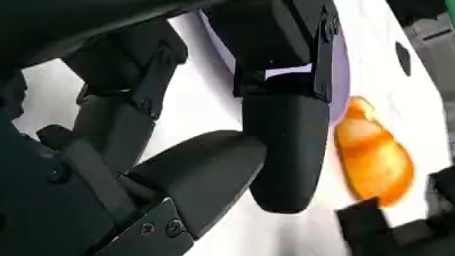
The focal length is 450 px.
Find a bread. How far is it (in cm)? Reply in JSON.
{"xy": [373, 156], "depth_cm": 38.4}
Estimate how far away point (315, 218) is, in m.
0.33
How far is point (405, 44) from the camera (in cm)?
71.8
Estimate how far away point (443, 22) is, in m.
0.99
